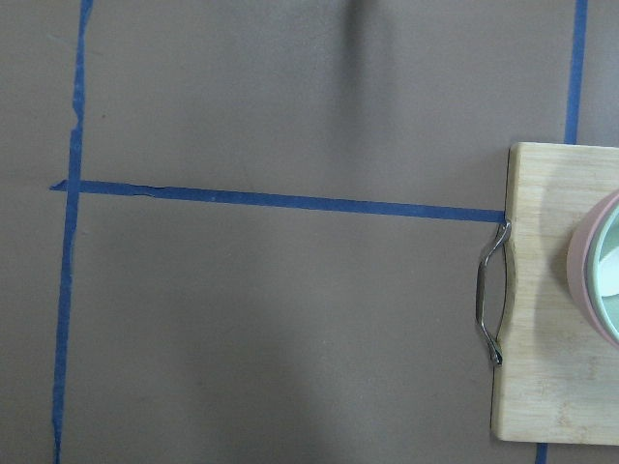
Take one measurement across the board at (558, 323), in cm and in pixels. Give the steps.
Actual size ≈ 23.7 cm
Edge pixels: (554, 442), (565, 145)
Size in pixels = sqrt((565 - 554)^2 + (442 - 145)^2) = 297 px
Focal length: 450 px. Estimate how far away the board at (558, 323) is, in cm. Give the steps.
Depth = focal length * actual size / size in pixels = 450 * 23.7 / 297 = 35.9 cm
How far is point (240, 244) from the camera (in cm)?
36.5
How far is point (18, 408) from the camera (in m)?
0.365
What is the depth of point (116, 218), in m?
0.363
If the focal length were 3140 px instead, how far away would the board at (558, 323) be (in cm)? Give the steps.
Depth = focal length * actual size / size in pixels = 3140 * 23.7 / 297 = 250.6 cm
